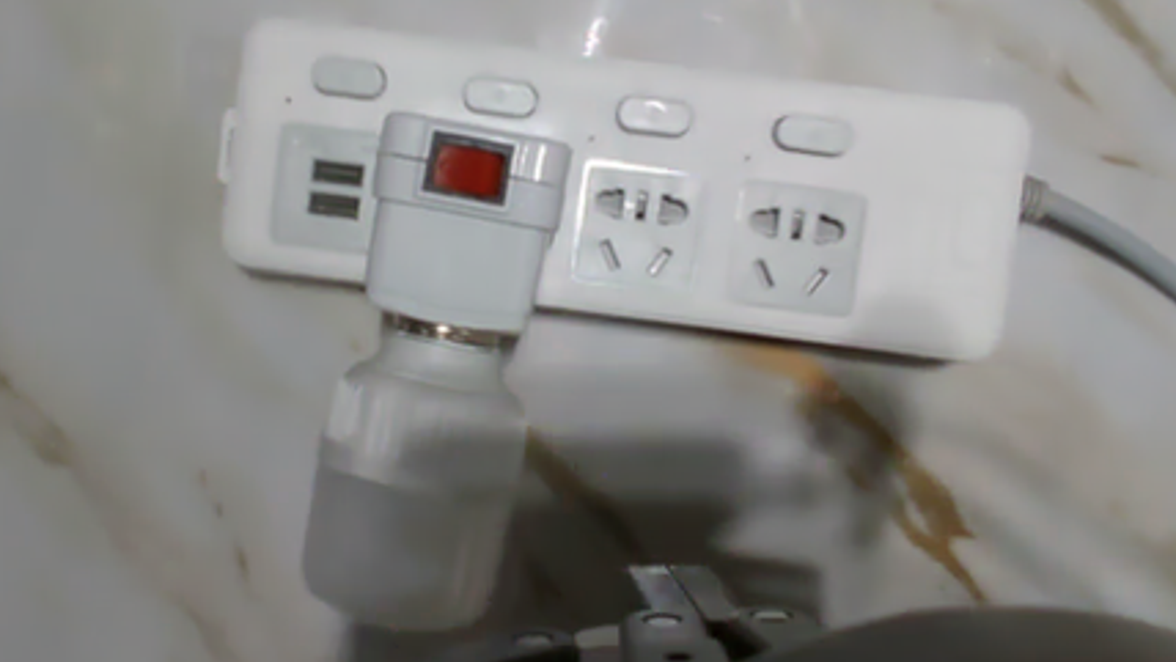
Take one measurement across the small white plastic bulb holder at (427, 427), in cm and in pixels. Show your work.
Real span ≈ 11.7 cm
Edge pixels: (390, 624), (482, 130)
Span in the image = √((482 − 390)² + (624 − 130)²) = 502 px
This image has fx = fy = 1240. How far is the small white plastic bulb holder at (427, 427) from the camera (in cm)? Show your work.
Depth = focal length × real span / span in the image = 1240 × 11.7 / 502 = 28.9 cm
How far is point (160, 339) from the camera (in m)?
0.375
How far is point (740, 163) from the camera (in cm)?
33.3
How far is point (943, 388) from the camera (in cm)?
36.3
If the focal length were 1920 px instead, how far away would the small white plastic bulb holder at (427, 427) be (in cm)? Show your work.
Depth = focal length × real span / span in the image = 1920 × 11.7 / 502 = 44.7 cm
